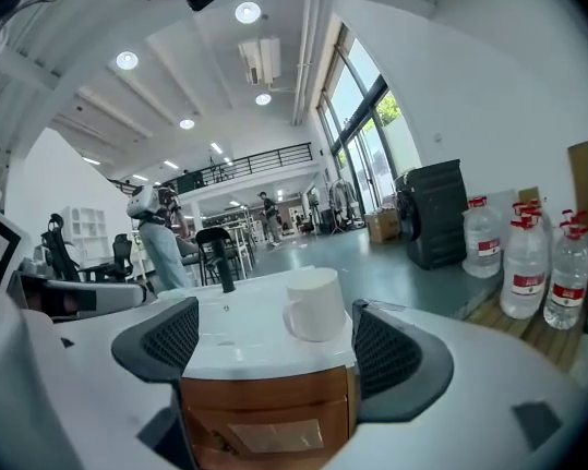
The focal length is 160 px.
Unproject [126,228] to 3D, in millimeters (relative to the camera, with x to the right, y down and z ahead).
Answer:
(-4228, -77, 2969)

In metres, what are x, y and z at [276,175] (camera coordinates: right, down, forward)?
(-0.593, -2.111, 5.547)

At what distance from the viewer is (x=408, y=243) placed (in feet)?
5.008

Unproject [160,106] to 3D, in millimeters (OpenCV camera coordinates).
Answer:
(-4325, -4240, 3475)

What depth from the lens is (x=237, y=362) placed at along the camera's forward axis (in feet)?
0.703

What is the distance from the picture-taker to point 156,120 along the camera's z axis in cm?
397.7

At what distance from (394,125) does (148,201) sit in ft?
12.167

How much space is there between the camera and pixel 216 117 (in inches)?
193.43

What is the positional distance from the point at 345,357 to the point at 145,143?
27.198 ft

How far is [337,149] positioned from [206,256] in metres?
4.622

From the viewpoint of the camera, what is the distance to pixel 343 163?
4.644 meters

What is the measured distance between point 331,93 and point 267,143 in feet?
9.387

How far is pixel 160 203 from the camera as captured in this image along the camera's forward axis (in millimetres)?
1316

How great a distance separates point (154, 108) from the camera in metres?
3.467

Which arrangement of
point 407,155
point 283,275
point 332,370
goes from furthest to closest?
point 407,155, point 283,275, point 332,370

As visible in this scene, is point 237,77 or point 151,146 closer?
point 237,77

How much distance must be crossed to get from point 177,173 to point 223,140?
90.57 inches

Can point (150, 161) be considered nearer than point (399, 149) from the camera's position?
No

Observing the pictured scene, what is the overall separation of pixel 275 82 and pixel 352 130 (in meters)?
3.011

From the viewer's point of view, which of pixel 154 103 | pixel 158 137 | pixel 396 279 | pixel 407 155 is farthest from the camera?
pixel 158 137

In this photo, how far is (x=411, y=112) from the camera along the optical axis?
1.605 m

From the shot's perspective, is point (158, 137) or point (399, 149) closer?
point (399, 149)

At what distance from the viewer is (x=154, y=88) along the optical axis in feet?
9.219
